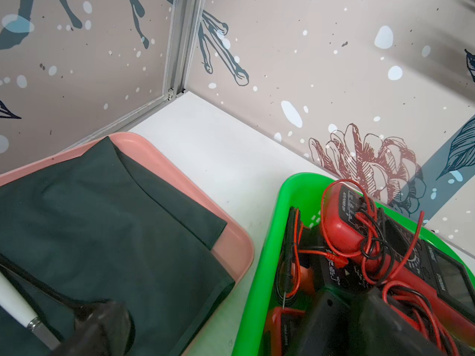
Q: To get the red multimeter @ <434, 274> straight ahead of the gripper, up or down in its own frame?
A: down
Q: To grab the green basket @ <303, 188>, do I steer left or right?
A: right
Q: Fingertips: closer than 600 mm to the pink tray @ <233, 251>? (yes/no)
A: Yes.
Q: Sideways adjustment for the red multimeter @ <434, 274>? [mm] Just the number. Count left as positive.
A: -197
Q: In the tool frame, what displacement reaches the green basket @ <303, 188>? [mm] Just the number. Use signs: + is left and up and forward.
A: (-74, -77, 212)
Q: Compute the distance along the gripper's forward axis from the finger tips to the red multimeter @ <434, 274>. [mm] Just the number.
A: 123
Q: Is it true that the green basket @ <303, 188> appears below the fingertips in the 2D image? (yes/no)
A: No.
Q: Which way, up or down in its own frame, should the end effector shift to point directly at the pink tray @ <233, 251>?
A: down
